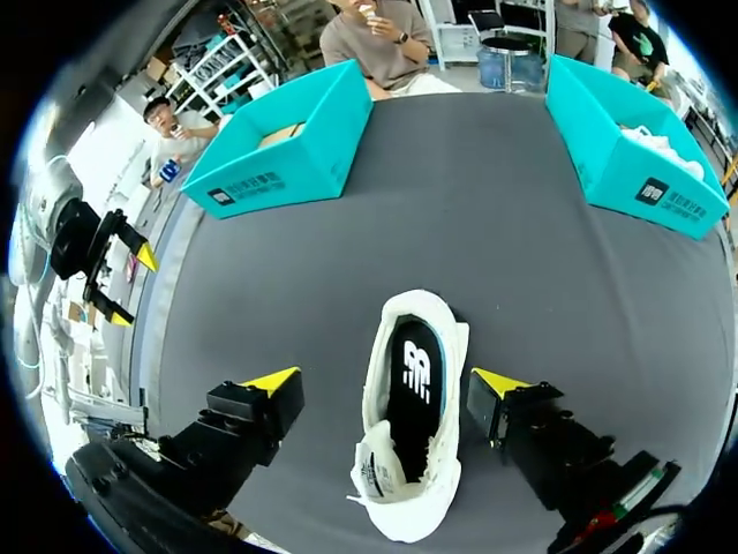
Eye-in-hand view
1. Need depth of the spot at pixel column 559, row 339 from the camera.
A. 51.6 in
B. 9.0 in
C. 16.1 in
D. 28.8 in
B
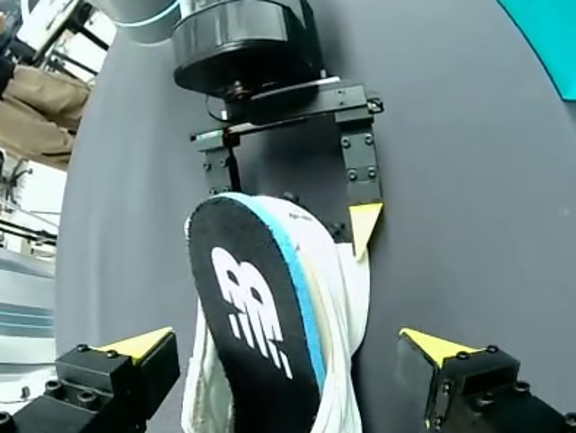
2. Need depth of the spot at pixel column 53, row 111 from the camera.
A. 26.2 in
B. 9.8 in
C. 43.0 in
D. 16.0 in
C
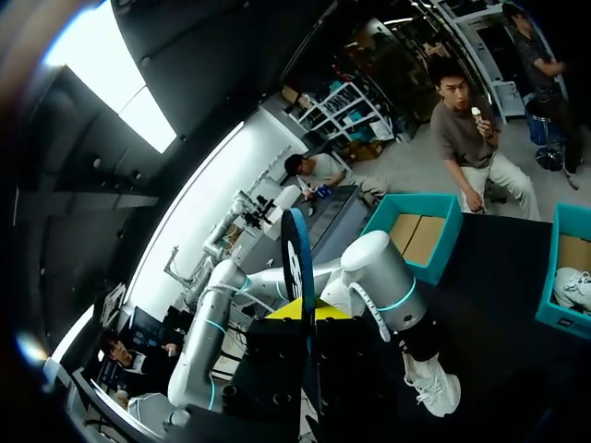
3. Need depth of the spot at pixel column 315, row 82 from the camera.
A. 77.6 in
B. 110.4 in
B
